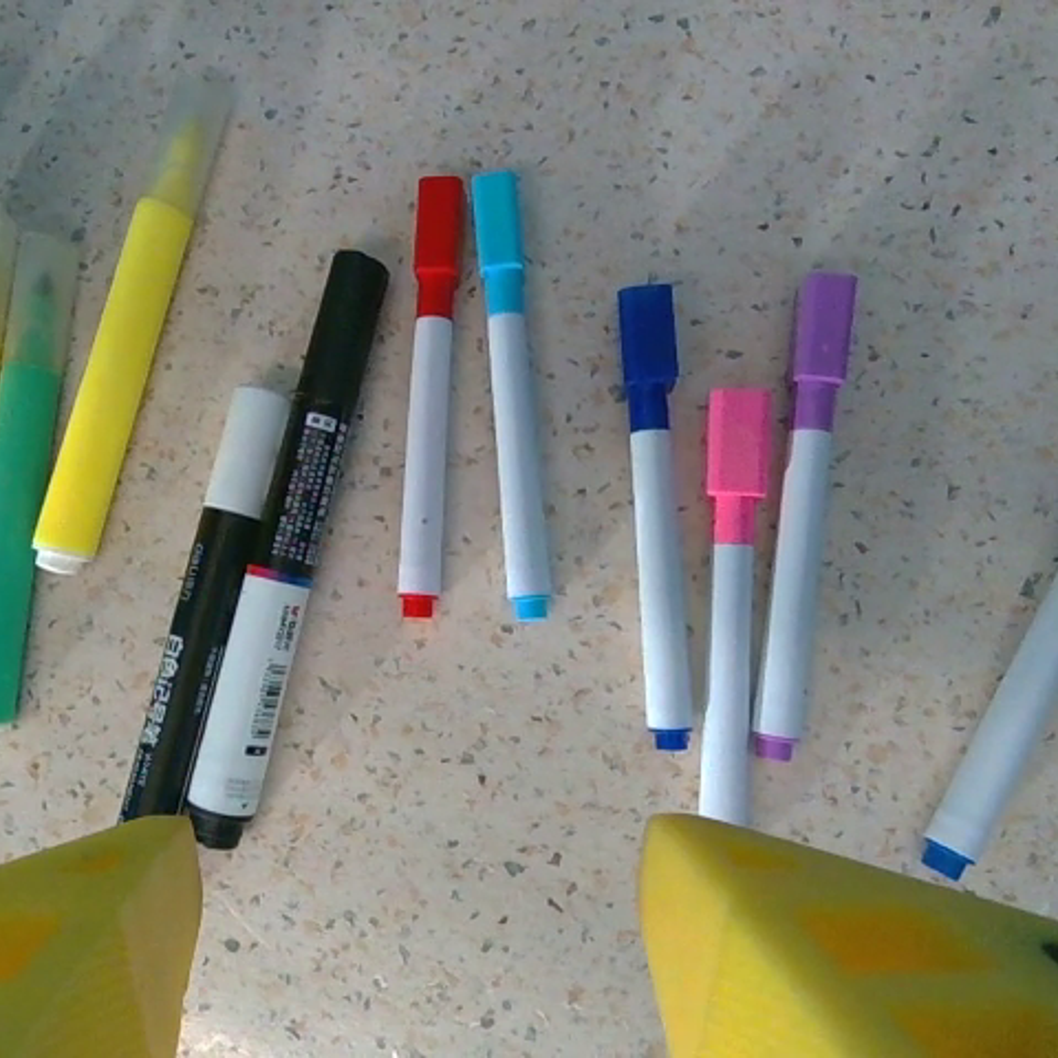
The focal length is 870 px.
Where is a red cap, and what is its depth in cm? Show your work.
Location: (441, 192)
Edges: (433, 315), (443, 176)
Size in the image = sqrt((443 - 433)^2 + (315 - 176)^2) = 139 px
Real size: about 3.4 cm
Depth = focal length * real size / size in the image = 870 * 3.4 / 139 = 21.3 cm
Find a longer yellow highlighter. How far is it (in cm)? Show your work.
Location: (153, 252)
Edges: (57, 572), (204, 78)
Size in the image = sqrt((204 - 57)^2 + (572 - 78)^2) = 515 px
Real size: about 14.1 cm
Depth = focal length * real size / size in the image = 870 * 14.1 / 515 = 23.8 cm
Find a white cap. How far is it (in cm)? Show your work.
Location: (256, 419)
Edges: (231, 513), (264, 391)
Size in the image = sqrt((264 - 231)^2 + (513 - 391)^2) = 126 px
Real size: about 3.0 cm
Depth = focal length * real size / size in the image = 870 * 3.0 / 126 = 20.7 cm
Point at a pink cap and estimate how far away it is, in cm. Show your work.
Location: (741, 413)
Edges: (736, 543), (740, 389)
Size in the image = sqrt((740 - 736)^2 + (543 - 389)^2) = 154 px
Real size: about 3.4 cm
Depth = focal length * real size / size in the image = 870 * 3.4 / 154 = 19.2 cm
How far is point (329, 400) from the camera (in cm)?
20.6
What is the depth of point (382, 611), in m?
0.211
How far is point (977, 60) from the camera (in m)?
0.200
